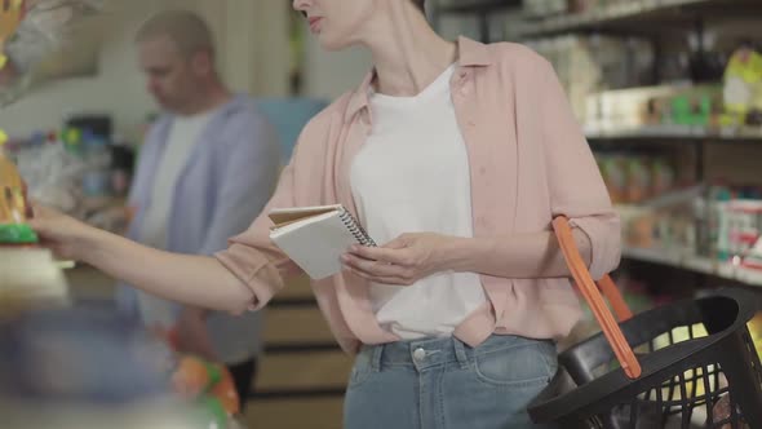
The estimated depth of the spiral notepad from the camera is 7 feet.
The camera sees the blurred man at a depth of 11 feet.
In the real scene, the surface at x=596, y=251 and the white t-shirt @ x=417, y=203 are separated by 1 foot, point to point.
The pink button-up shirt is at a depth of 7 feet.
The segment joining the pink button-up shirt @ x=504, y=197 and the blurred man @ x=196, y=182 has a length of 4 feet.
